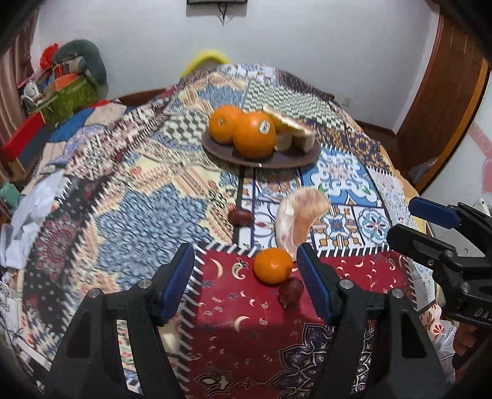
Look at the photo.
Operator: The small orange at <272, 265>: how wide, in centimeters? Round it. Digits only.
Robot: 3
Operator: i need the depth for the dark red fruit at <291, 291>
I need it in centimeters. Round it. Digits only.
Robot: 14
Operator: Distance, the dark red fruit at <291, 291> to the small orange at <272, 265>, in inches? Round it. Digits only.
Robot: 1
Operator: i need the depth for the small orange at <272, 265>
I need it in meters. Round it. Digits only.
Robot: 0.15
